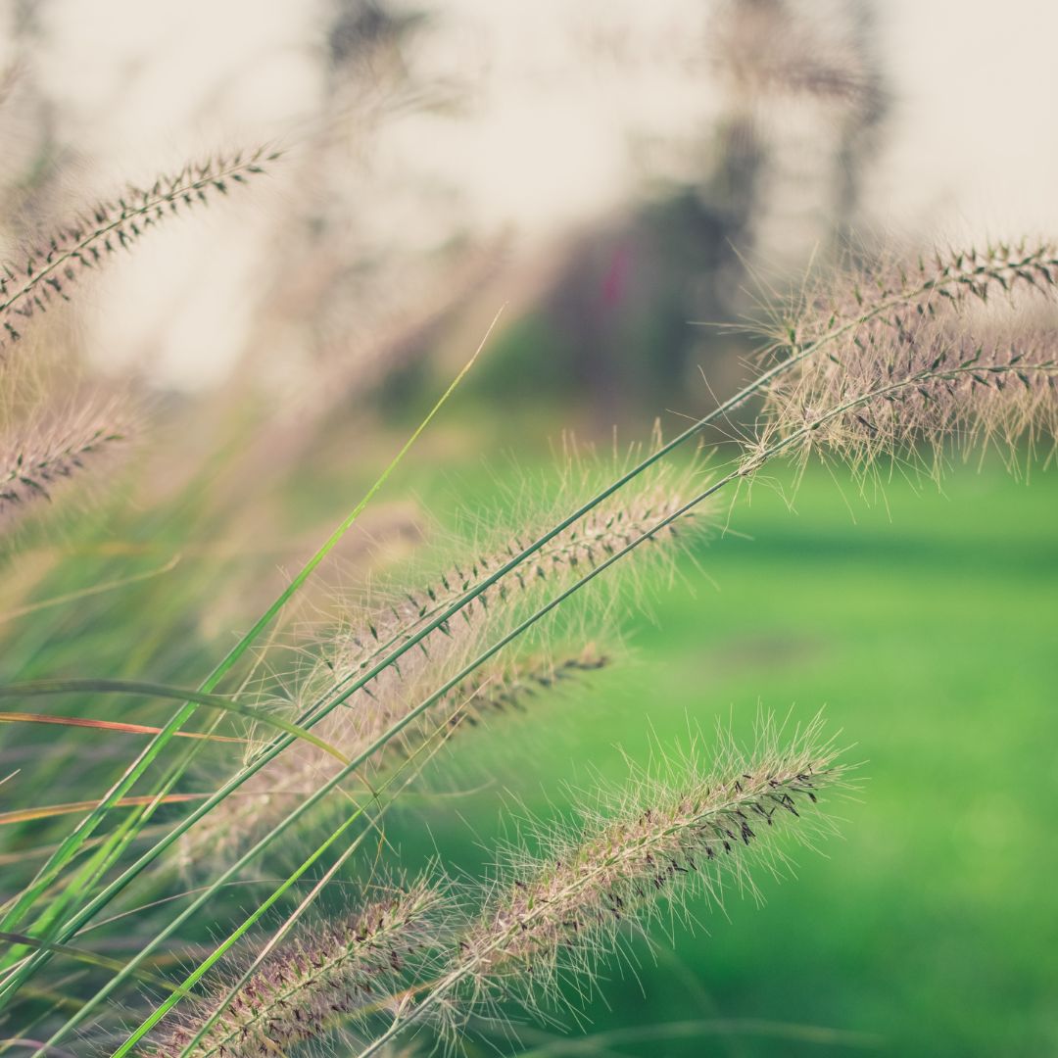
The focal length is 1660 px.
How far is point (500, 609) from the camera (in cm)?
47.6
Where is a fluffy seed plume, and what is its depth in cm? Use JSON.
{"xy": [431, 655], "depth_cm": 48.8}
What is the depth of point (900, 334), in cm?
44.3
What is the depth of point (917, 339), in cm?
44.3
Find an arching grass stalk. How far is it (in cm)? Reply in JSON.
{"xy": [841, 327], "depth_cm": 44.0}
